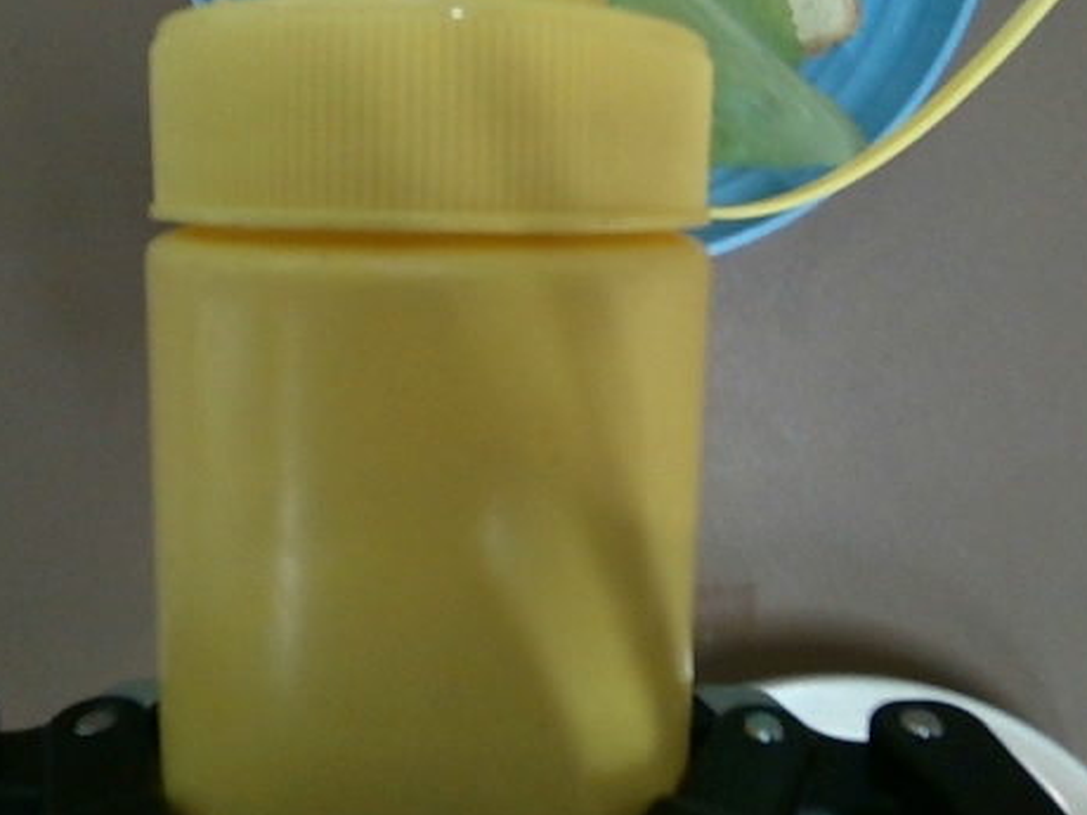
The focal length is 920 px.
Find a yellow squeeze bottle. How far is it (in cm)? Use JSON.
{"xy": [428, 282], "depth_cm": 7.9}
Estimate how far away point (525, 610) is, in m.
0.085
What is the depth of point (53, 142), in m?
0.241
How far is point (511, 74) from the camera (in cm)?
7.8
